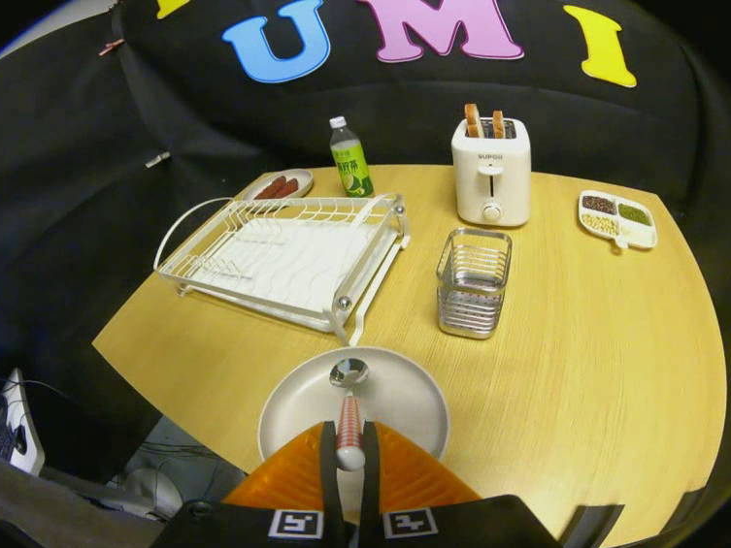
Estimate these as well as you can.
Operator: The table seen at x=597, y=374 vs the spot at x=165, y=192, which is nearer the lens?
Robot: the table seen at x=597, y=374
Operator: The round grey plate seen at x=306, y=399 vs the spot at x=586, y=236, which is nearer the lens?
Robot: the round grey plate seen at x=306, y=399
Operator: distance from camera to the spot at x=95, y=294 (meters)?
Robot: 0.794 meters
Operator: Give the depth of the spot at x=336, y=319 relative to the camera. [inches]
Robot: 13.1 inches
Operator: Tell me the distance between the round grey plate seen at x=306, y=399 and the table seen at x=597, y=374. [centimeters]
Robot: 33.0 centimeters
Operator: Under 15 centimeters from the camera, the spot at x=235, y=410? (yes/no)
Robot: no
